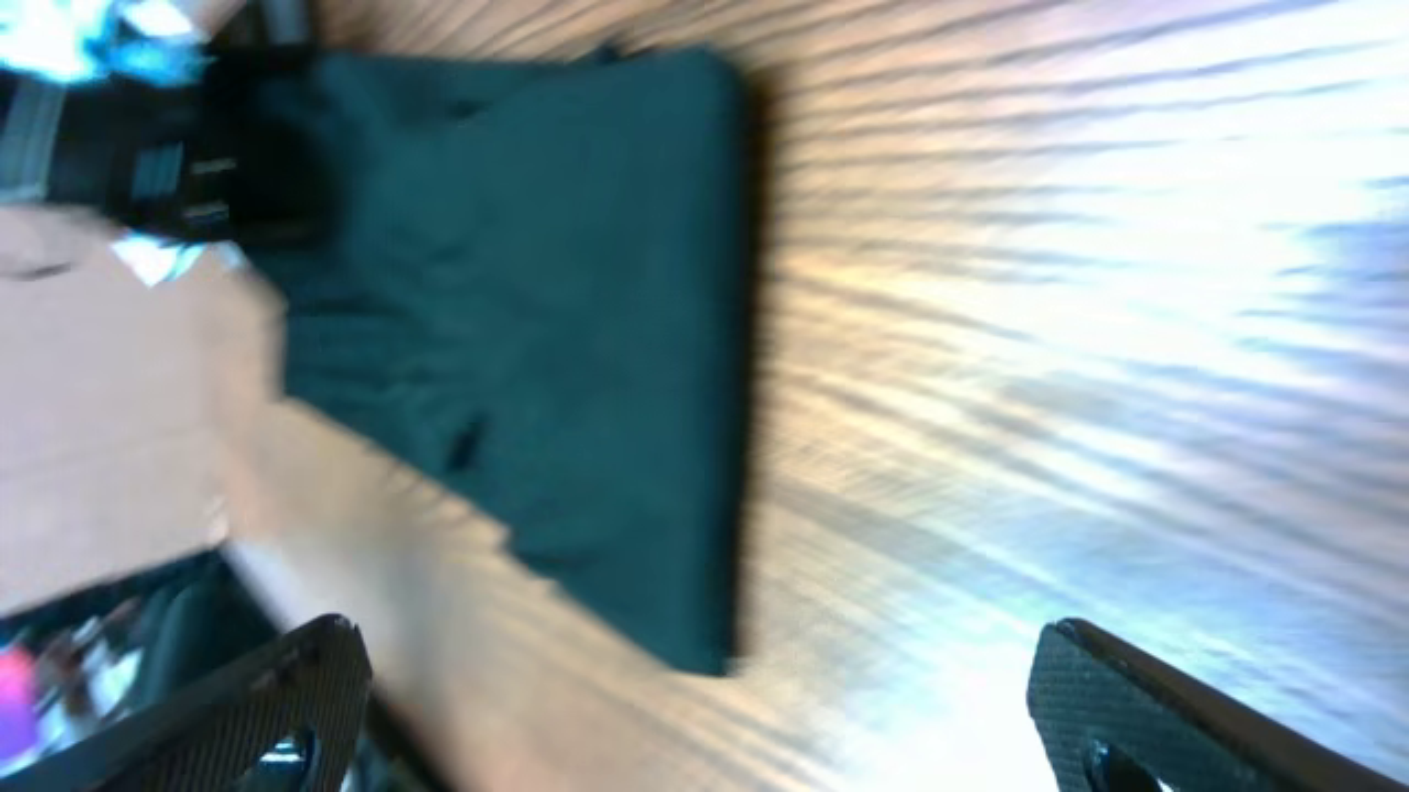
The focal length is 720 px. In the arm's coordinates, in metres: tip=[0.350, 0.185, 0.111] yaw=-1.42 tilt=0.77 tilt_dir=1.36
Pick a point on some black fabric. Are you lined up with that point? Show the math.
Black fabric: at (516, 295)
Spot straight below the gripper: (1014, 466)
Gap right in the image ~ -0.209 m
Gap up in the image ~ 0.037 m
Image right, in the arm's axes = (cos(yaw), sin(yaw)) = (cos(-1.42), sin(-1.42)) = (0.150, -0.989)
Image up, in the arm's axes = (-sin(yaw), cos(yaw)) = (0.989, 0.150)
Move = gap right * image right + gap up * image up = -0.209 * (0.150, -0.989) + 0.037 * (0.989, 0.150) = (0.005, 0.212) m
New position = tip + move = (0.350, 0.185) + (0.005, 0.212) = (0.355, 0.397) m
Distance to move = sqrt(0.005**2 + 0.212**2) = 0.212 m
Lined up (within 0.02 m)? 0.212 >= 0.02, so no
